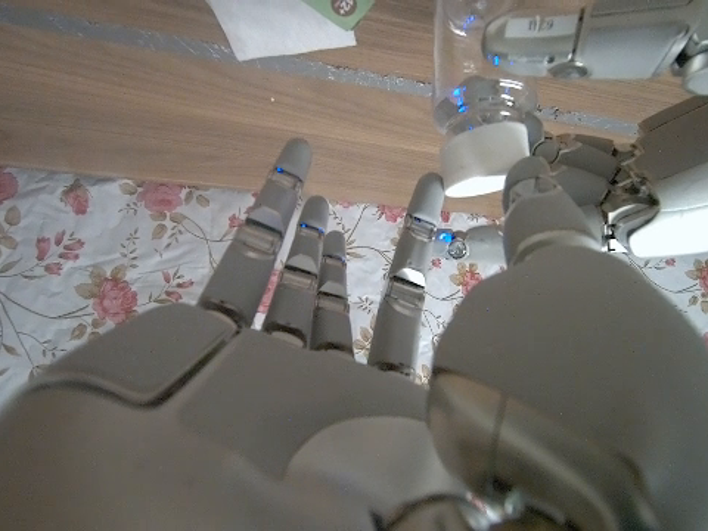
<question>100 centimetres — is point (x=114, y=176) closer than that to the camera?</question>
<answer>yep</answer>
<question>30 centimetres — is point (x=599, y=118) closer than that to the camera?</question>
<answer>nope</answer>
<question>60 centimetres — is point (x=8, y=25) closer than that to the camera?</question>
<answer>yep</answer>
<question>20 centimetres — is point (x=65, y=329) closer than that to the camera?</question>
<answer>nope</answer>
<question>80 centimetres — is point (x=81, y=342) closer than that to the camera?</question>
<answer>yep</answer>
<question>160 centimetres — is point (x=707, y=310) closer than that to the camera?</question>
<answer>yep</answer>
